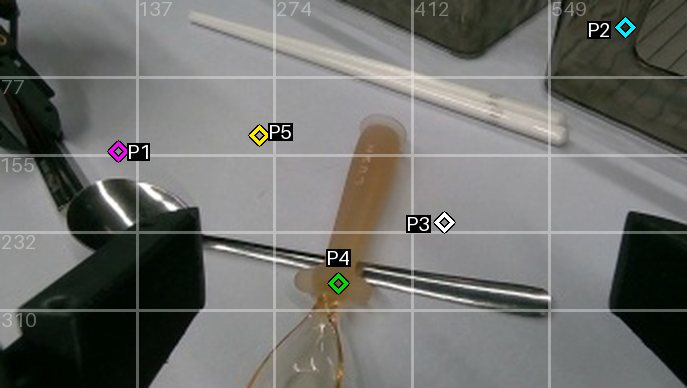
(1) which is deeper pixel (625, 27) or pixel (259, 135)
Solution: pixel (259, 135)
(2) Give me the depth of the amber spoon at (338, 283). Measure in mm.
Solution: about 154 millimetres
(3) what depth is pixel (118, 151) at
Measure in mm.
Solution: about 225 millimetres
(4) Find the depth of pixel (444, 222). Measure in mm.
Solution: about 169 millimetres
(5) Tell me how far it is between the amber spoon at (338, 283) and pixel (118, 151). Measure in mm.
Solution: about 141 millimetres
